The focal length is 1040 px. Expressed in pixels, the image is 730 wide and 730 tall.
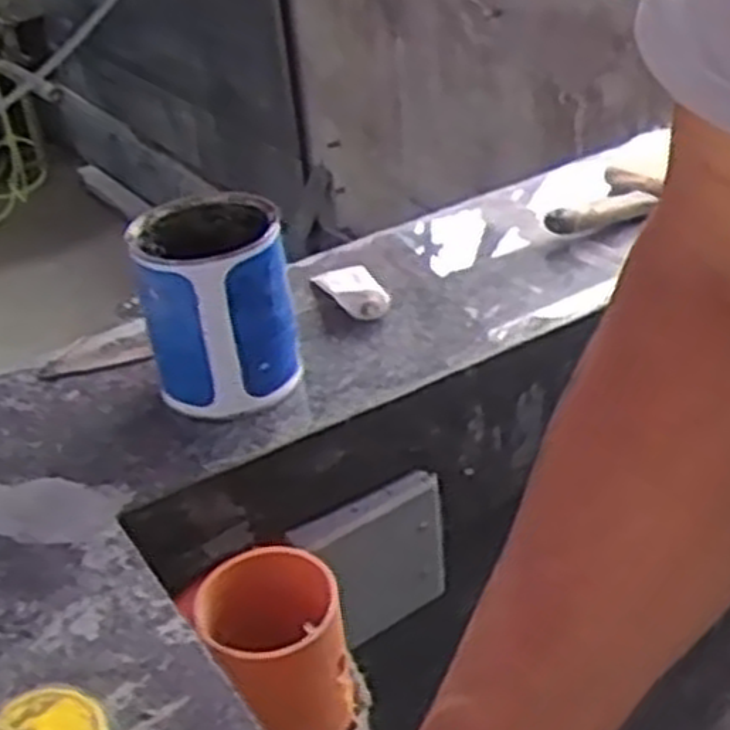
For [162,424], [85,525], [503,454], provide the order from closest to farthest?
[85,525] → [162,424] → [503,454]

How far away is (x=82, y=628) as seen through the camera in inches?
21.88

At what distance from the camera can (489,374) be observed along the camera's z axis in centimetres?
75.6

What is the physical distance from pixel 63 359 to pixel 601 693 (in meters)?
0.554

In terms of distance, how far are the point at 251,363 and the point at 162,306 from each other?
0.070 m

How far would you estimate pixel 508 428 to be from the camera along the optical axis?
2.568 ft

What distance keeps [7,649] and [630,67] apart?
59.41 inches

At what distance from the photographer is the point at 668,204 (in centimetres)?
35.6

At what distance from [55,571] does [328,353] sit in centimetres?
26.8

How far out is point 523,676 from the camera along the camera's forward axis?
0.328 meters

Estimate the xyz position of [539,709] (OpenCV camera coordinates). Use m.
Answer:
(0.054, 0.107, 0.327)

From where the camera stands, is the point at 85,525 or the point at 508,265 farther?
the point at 508,265

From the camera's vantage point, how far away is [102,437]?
70.6 cm

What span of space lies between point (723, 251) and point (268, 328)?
0.391 m

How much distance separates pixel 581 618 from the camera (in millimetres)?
334

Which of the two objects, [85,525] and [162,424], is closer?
[85,525]

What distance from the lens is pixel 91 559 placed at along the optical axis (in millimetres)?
600

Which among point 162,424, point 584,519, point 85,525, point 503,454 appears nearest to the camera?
point 584,519

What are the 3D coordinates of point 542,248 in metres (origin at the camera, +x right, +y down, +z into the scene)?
(0.149, -0.098, 0.873)

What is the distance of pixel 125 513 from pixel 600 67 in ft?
4.633

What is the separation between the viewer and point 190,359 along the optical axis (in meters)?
0.685

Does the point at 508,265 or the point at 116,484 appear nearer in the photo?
the point at 116,484

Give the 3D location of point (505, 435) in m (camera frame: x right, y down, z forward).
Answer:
(0.105, 0.053, 0.784)
